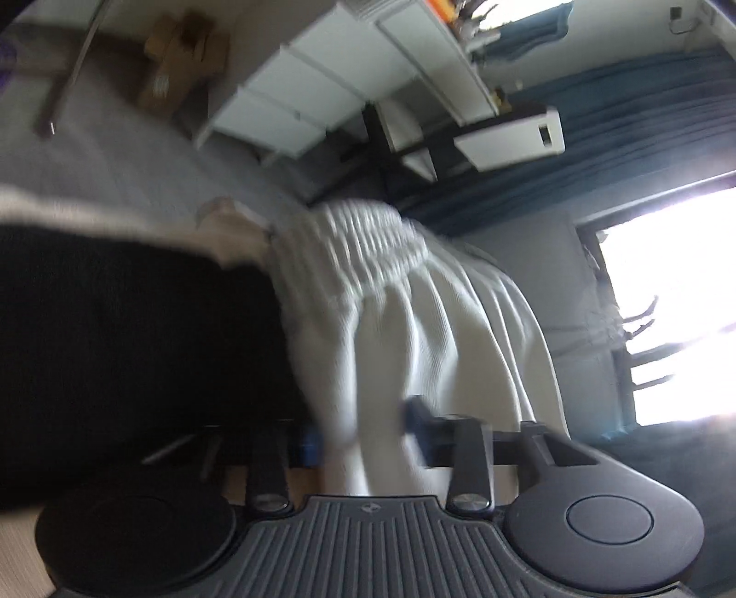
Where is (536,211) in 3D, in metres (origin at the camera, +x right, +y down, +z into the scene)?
(0.822, -0.554, 1.557)

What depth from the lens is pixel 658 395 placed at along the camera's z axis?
51.55 inches

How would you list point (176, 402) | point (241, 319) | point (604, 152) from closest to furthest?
point (176, 402)
point (241, 319)
point (604, 152)

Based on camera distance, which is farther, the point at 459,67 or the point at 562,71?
the point at 562,71

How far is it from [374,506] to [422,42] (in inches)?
40.82

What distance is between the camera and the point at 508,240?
1639 millimetres

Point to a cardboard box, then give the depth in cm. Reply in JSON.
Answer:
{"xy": [180, 60], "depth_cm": 64.1}

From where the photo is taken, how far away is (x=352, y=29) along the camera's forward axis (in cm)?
63.1

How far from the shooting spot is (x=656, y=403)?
51.75 inches

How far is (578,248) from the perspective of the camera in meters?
1.467

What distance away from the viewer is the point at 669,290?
1304mm

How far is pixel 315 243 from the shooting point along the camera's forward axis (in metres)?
0.157

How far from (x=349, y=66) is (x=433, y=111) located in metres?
0.805

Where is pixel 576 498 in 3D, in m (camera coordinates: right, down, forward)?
(0.042, 0.037, 0.056)

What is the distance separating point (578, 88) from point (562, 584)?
205.2 centimetres

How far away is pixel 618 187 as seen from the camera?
1.305m

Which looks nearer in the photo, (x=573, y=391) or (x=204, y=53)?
(x=204, y=53)

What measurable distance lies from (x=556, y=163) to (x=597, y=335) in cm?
84.7

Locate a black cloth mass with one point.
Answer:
(115,345)

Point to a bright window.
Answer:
(667, 299)

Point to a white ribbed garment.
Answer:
[414,299]
